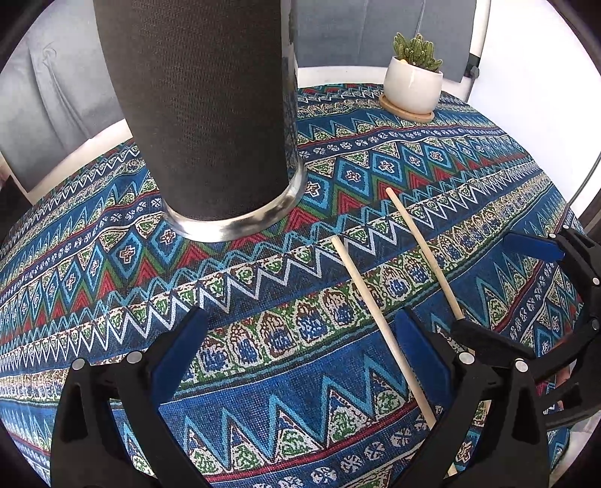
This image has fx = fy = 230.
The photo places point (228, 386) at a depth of 95 millimeters.
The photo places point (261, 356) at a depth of 104 millimeters.
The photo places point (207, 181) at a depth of 112 millimeters.
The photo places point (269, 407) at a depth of 90 millimeters.
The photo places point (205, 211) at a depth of 130 millimeters.
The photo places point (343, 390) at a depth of 95 millimeters.
